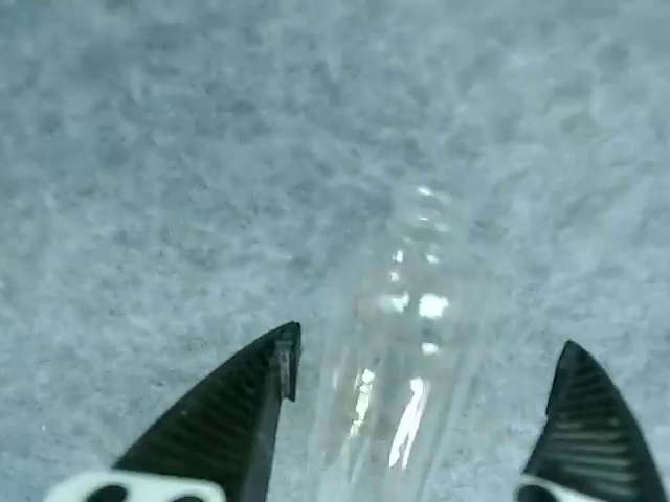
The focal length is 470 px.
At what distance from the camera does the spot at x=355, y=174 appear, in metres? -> Approximately 0.131 m
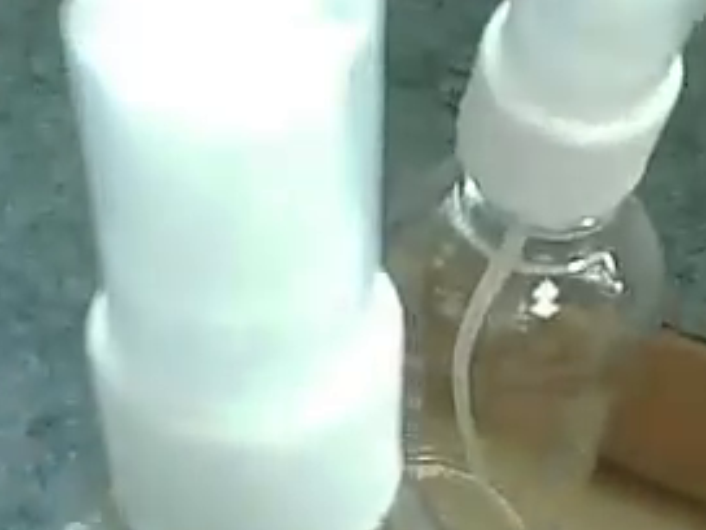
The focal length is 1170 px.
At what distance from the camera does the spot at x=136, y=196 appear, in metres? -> Approximately 0.073 m
